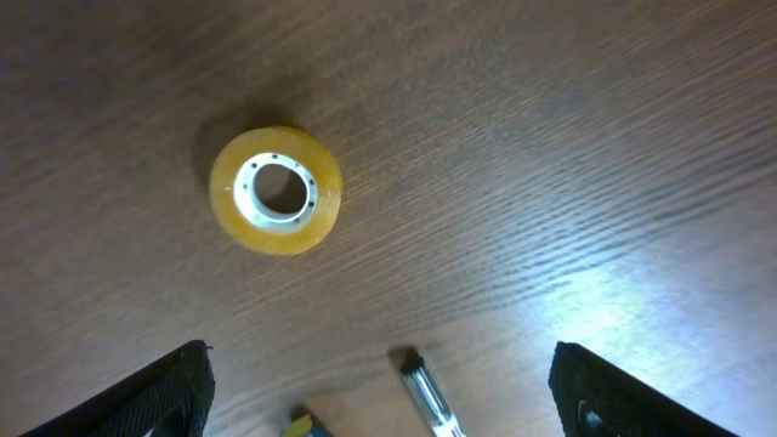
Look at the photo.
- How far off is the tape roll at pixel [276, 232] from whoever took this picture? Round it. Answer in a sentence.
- The tape roll at pixel [276, 232] sits about 7 in away.
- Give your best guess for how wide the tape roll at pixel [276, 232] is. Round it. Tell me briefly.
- 2 in wide.
